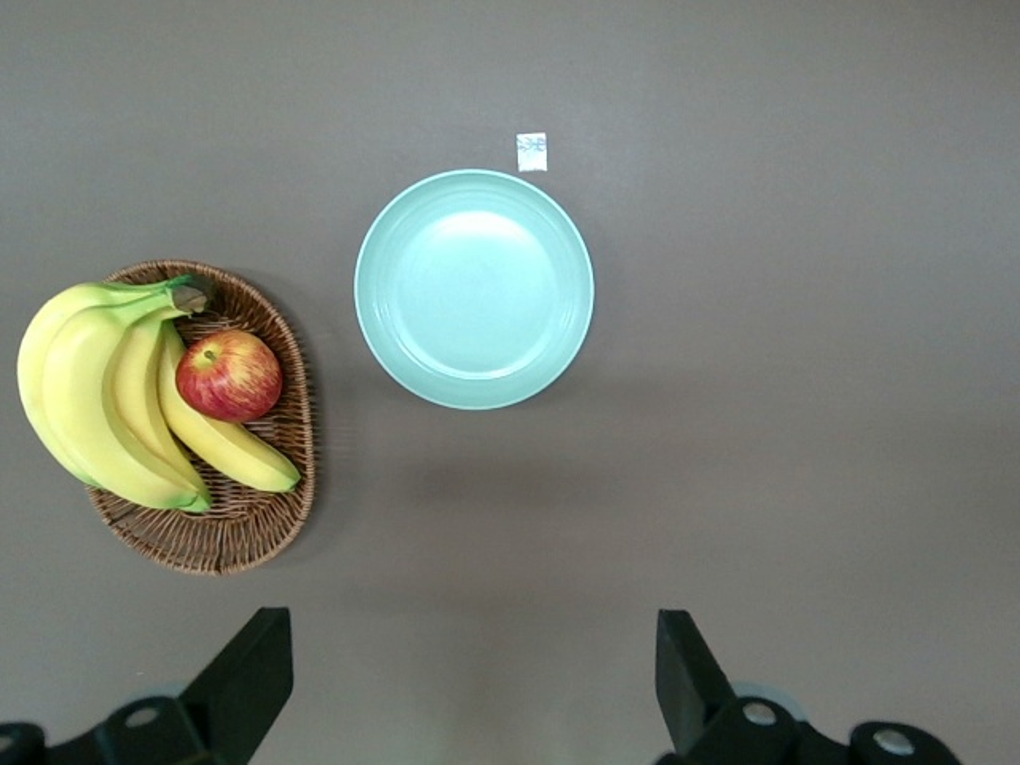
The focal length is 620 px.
**The red-yellow apple and the wicker basket: which one is nearer to the camera?**
the red-yellow apple

**Is the pale mint-green plate small enough across to fit a 8 cm opening? Answer yes or no.**
no

**What's the actual width across the red-yellow apple?**
7.8 cm

**Roughly how far is the small white tag seen at (534, 152) from the wicker basket seen at (241, 534) in the actual scene?**
42.8 cm

